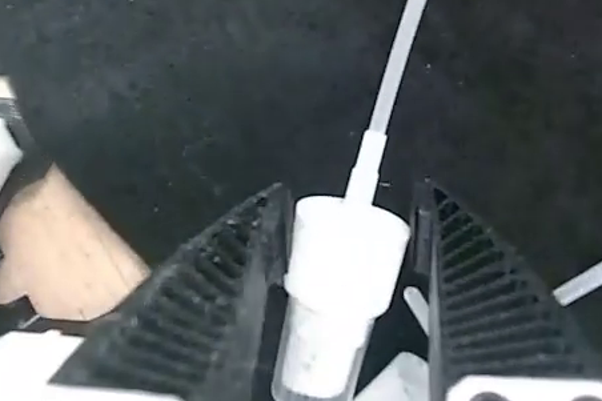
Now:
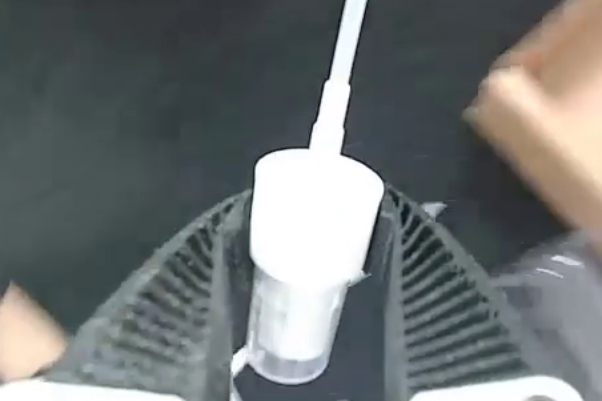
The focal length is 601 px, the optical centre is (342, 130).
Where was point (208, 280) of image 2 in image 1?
on the gripper
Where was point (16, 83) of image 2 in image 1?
out of view
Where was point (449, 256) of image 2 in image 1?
on the gripper
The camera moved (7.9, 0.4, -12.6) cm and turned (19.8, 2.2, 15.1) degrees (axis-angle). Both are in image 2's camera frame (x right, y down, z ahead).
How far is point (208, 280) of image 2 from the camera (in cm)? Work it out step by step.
In image 1: it moves with the camera, so can't triangulate
Estimated depth ~ 10.2 cm
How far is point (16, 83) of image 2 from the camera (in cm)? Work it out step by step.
In image 1: out of view, so can't triangulate
Estimated depth ~ 25.9 cm
